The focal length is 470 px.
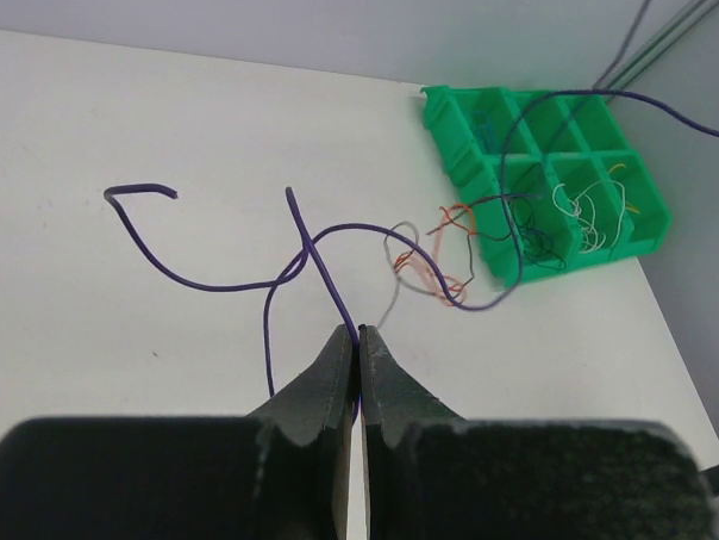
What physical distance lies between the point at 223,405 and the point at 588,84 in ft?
2.90

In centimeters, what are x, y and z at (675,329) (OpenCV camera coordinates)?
(55.6, 10.5, 81.0)

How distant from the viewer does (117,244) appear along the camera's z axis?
20.18 inches

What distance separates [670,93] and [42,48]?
974mm

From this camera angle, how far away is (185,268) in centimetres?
52.9

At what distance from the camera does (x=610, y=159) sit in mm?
794

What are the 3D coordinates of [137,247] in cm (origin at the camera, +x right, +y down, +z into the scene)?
(-24.8, -2.5, 52.0)

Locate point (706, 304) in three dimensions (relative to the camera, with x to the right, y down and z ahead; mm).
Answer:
(591, 59, 783)

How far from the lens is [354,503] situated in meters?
0.08

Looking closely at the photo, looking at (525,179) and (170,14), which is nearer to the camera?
(170,14)

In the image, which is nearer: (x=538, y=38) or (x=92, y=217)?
(x=92, y=217)

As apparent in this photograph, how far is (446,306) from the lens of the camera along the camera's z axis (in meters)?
0.64

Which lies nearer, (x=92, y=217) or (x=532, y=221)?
(x=92, y=217)

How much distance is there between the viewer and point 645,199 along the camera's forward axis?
80.8 centimetres

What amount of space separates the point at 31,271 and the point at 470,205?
1.844ft

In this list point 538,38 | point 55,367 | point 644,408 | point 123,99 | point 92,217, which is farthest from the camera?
point 538,38

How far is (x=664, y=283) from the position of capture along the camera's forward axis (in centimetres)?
83.2

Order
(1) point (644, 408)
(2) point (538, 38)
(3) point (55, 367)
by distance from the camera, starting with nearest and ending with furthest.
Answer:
(3) point (55, 367)
(1) point (644, 408)
(2) point (538, 38)

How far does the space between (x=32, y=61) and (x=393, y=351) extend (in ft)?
1.85

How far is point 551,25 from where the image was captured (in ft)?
2.47

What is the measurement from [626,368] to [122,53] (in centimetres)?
85.7

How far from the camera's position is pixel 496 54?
30.84 inches

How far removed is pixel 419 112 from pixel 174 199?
0.43 metres
